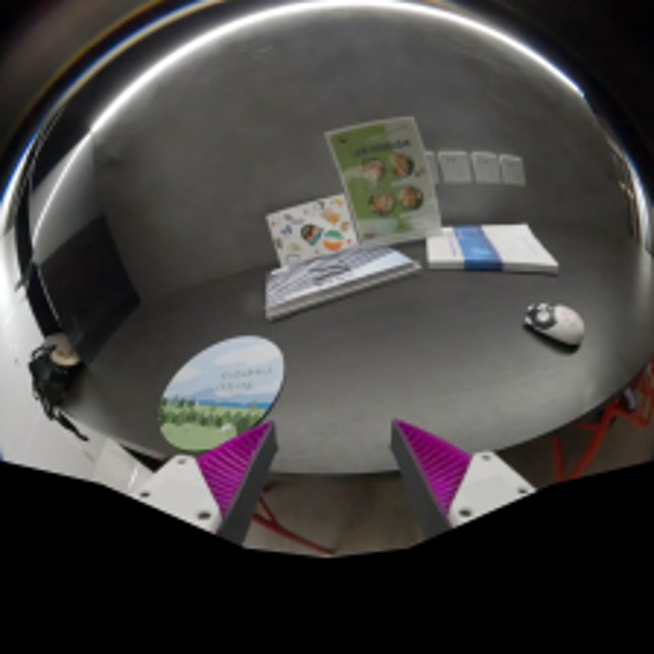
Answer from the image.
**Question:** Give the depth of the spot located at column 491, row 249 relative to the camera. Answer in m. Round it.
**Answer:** 0.44 meters or so.

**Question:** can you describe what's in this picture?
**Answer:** a gripper with two open fingers faces a dark table with some booklets, a round landscape mat and a computer mouse on it.

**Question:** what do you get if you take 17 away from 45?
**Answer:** 45 minus 17 is 28.

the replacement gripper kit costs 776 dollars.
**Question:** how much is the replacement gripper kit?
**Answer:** the replacement gripper kit costs 776 dollars.

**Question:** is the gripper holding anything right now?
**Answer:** no, nothing

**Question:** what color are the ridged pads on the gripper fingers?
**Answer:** purple or magenta

